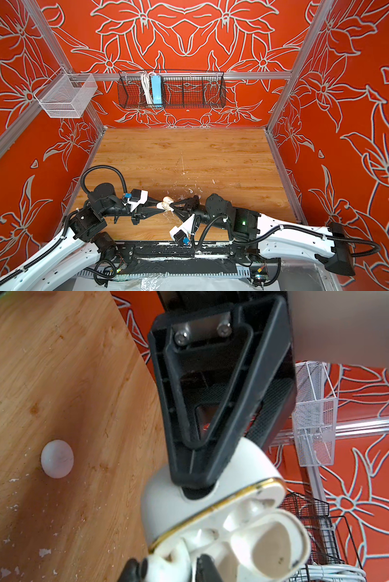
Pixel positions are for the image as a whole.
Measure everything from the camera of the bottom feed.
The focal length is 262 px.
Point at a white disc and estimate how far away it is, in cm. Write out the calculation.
Position in the image: (57, 459)
Edges: (57, 440), (57, 478)
Size in pixels = 478 - 440 = 38 px
Actual size ~ 5.0 cm
Depth = focal length * actual size / size in pixels = 262 * 5.0 / 38 = 34.5 cm
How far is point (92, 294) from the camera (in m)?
0.52
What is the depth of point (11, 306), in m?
0.34
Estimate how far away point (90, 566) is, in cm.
41.1
